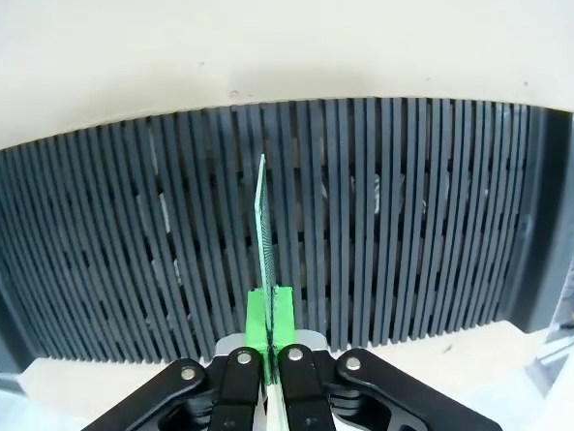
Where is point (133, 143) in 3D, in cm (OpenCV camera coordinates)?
(-8.6, -4.1, 18.2)

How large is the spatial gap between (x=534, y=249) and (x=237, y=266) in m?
0.217

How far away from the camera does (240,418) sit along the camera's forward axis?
0.250 feet

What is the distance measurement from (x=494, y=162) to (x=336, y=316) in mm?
149

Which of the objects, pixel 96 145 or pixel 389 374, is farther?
pixel 96 145

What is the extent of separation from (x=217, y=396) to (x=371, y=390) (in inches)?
1.77

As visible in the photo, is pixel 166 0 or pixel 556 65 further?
pixel 556 65

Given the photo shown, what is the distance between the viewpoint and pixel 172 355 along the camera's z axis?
240mm

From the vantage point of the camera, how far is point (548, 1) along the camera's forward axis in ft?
0.581

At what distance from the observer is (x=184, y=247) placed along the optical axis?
0.690 feet

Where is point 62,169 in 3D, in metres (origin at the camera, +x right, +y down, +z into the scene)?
(-0.139, -0.029, 0.186)

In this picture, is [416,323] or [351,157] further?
[416,323]

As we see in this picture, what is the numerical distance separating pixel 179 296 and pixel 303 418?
162 millimetres

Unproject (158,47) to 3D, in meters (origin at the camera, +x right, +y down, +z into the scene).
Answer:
(-0.077, -0.100, 0.183)

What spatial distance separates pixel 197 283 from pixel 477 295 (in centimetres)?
20.6

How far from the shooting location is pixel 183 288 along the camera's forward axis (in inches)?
8.74

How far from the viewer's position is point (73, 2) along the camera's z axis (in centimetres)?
16.5

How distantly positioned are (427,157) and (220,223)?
13.1 cm

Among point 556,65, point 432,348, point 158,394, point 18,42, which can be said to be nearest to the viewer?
point 158,394

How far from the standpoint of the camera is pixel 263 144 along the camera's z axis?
0.625 ft

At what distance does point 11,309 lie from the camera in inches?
8.28

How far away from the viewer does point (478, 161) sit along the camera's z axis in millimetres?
198

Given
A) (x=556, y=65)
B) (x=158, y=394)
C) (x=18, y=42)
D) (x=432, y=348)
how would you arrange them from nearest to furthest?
(x=158, y=394) < (x=18, y=42) < (x=556, y=65) < (x=432, y=348)
